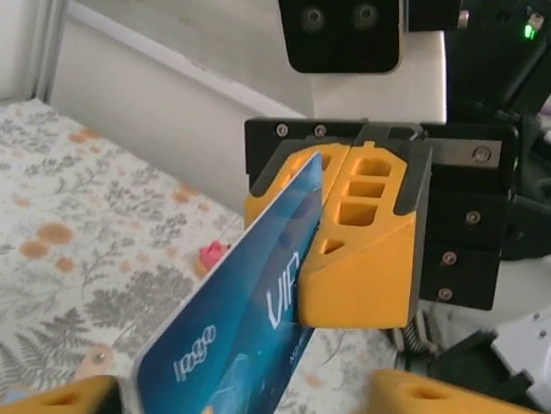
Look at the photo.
the surface at (x=398, y=254) vs the surface at (x=348, y=115) closest ... surface at (x=398, y=254)
camera depth of the surface at (x=125, y=310) (cm) ... 48.9
which farther the surface at (x=243, y=196) or the surface at (x=268, y=316) ... surface at (x=243, y=196)
range to the surface at (x=111, y=214) (cm) ... 62.0
camera depth of the surface at (x=191, y=196) (cm) ... 74.8
